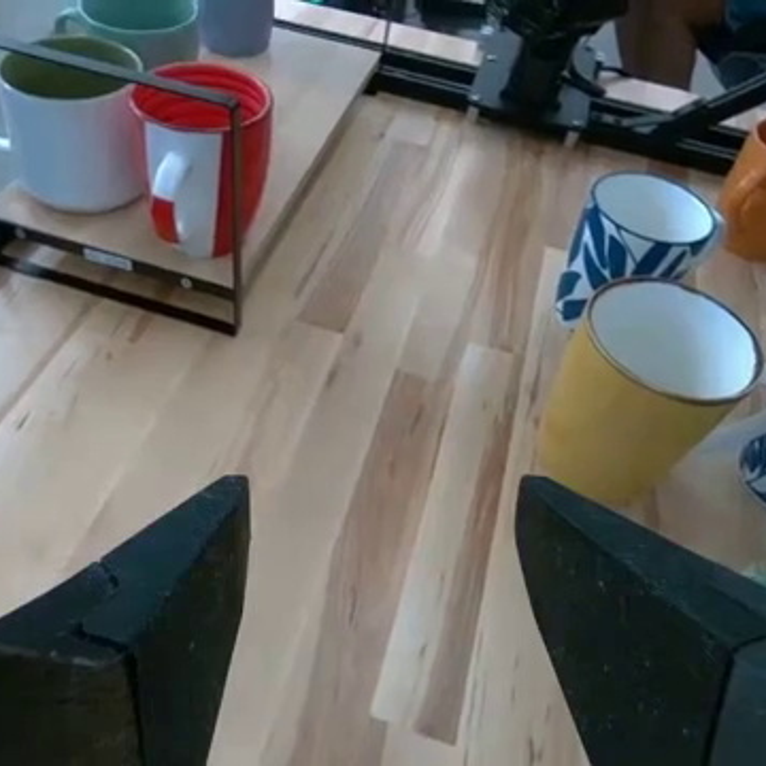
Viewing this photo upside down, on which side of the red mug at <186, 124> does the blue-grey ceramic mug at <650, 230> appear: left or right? Left.
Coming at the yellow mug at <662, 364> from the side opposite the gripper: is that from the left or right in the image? Right.
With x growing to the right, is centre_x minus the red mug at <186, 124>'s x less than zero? No.
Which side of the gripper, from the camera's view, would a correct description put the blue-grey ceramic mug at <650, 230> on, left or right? Right.
